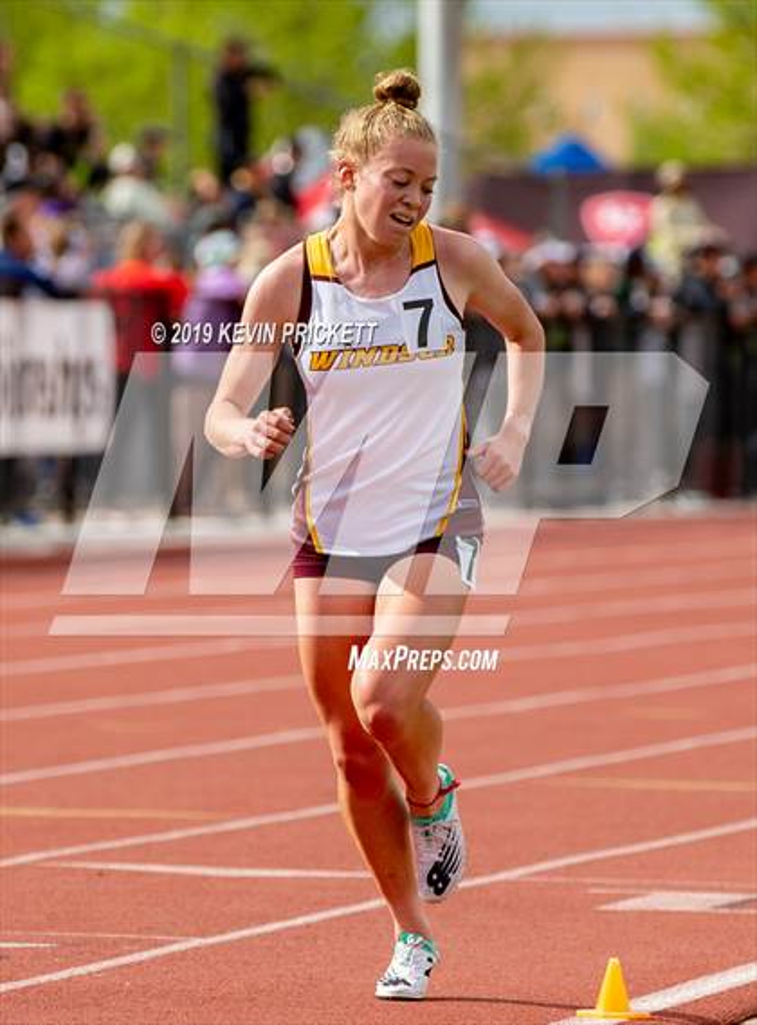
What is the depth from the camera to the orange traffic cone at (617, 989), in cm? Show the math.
Edges: (576, 1014), (648, 1014)
Real size across the view ≈ 16.7 cm
Size in the image = 648 − 576 = 72 px
Focal length ≈ 3030 px
Depth = focal length × real size / size in the image = 3030 × 16.7 / 72 = 702.8 cm
